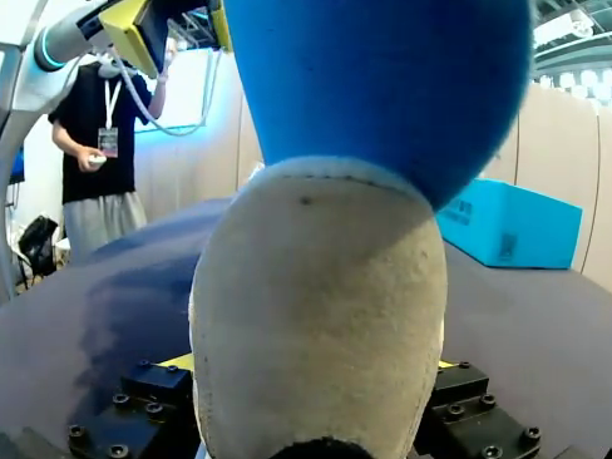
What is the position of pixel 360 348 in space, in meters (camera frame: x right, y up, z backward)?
(0.011, -0.024, -0.049)

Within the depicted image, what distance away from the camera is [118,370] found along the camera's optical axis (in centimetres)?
12.1

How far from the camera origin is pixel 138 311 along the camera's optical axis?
0.19 meters

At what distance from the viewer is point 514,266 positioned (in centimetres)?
35.7

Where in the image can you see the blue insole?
(376, 58)

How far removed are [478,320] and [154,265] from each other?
14.79 inches

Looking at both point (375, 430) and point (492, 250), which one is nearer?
point (375, 430)

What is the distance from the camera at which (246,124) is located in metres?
1.84

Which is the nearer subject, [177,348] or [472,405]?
[472,405]

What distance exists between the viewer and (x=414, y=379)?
52mm

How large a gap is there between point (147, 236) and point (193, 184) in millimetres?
1662

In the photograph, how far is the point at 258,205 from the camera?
0.06m

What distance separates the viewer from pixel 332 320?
50mm

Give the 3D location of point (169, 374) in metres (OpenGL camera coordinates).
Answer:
(-0.049, -0.050, -0.074)

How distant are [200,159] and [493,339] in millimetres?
2075

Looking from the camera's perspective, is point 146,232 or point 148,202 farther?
point 148,202

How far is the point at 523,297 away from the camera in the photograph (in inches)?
9.82

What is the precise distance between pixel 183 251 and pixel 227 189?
170.2 centimetres
